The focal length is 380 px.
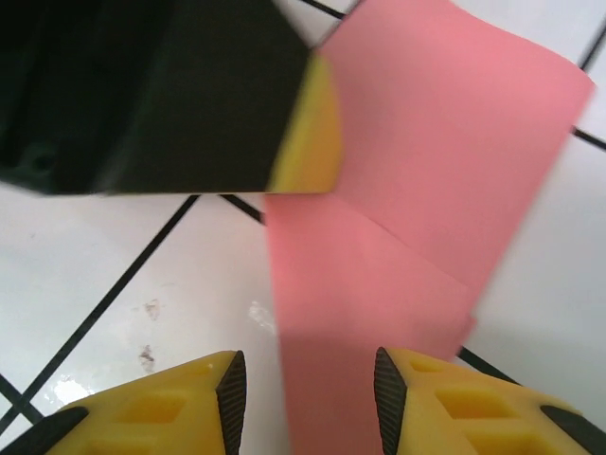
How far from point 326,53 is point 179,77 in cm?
11.4

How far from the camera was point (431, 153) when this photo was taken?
14.8 centimetres

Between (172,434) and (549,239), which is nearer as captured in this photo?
(172,434)

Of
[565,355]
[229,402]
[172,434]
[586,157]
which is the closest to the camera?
[172,434]

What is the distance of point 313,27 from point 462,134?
83 mm

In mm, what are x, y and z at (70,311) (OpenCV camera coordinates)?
(-85, 29, 136)

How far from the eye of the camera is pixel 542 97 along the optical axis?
0.502 ft

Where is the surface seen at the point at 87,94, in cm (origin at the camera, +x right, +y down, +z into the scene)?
(-4.0, -2.6, 6.9)

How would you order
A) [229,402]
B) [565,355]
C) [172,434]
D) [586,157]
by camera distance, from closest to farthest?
[172,434], [229,402], [565,355], [586,157]

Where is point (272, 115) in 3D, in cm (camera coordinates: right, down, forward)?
(-0.7, -2.6, 8.2)

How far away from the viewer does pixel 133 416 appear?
6.7 centimetres

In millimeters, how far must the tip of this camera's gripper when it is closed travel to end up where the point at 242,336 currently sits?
43

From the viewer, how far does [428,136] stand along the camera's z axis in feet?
0.492

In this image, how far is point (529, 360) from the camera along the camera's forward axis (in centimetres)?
12.2

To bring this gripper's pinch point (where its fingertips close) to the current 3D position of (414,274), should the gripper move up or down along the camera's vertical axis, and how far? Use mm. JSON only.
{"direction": "up", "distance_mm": 19}

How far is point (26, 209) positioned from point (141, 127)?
0.118 m

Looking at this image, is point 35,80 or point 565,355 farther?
point 565,355

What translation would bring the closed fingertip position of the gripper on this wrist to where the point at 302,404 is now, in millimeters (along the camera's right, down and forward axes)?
(-2, 22, 29)

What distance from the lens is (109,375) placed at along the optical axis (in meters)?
0.128

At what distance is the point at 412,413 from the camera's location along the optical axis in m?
0.065

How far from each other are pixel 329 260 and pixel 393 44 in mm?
103

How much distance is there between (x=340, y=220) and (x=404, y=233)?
0.024 meters

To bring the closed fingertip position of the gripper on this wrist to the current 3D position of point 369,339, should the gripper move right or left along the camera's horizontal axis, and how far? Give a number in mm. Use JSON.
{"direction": "right", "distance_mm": 21}

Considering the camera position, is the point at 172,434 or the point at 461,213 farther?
the point at 461,213

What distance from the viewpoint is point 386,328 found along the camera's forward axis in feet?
0.421

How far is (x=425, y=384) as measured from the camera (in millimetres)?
71
